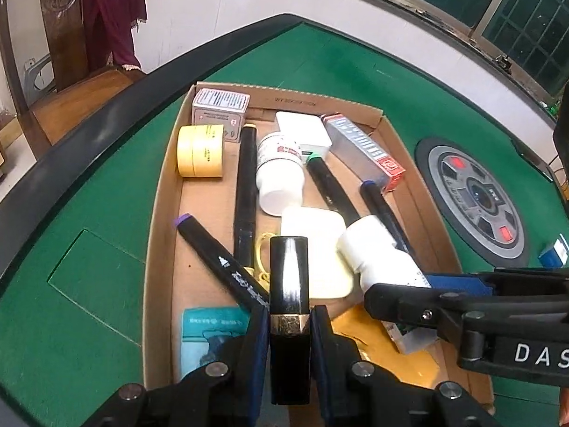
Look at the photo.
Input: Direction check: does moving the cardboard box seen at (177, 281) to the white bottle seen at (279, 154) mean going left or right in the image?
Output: Right.
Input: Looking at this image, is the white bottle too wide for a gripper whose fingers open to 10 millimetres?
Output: Yes.
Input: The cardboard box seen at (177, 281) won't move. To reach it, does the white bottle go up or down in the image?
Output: Down.
